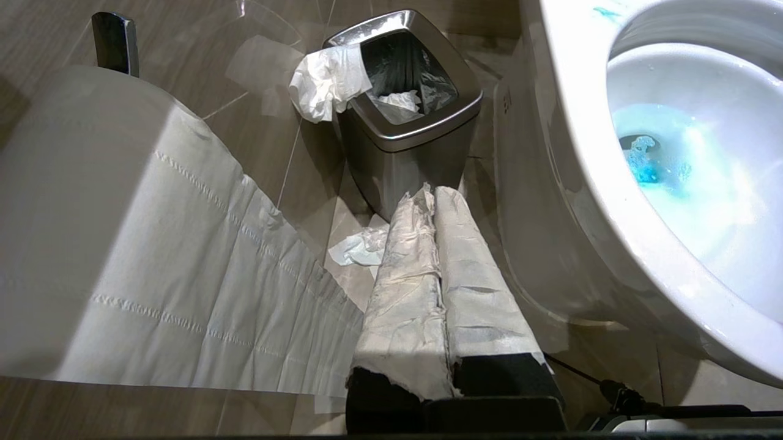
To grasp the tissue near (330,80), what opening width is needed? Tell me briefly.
Around 10.4 cm across.
